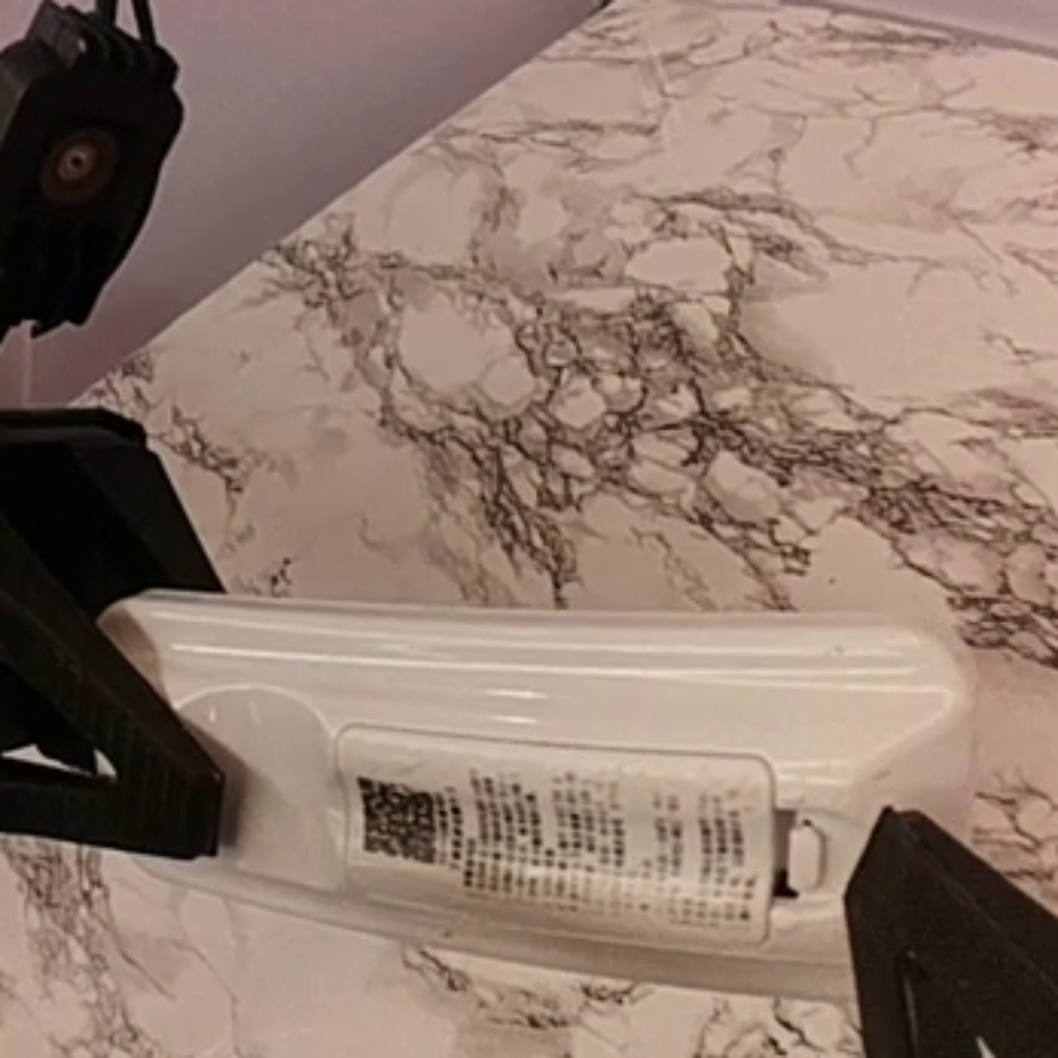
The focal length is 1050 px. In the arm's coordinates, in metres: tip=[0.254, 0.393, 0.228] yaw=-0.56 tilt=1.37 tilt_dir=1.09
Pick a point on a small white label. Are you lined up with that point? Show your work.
Small white label: pixel (574, 839)
Spot straight below the gripper: below the image
Offset right in the image ≈ 0.012 m
Offset up in the image ≈ 0.013 m
Image right, in the arm's axes = (cos(yaw), sin(yaw)) = (cos(-0.56), sin(-0.56)) = (0.847, -0.531)
Image up, in the arm's axes = (-sin(yaw), cos(yaw)) = (0.531, 0.847)
Move = offset right × image right + offset up × image up = 0.012 × (0.847, -0.531) + 0.013 × (0.531, 0.847) = (0.017, 0.005) m
New position = tip + move = (0.254, 0.393) + (0.017, 0.005) = (0.271, 0.398) m
Distance to move = √(0.017² + 0.005²) = 0.018 m
Lined up (within 0.02 m)? 0.018 < 0.02, so yes
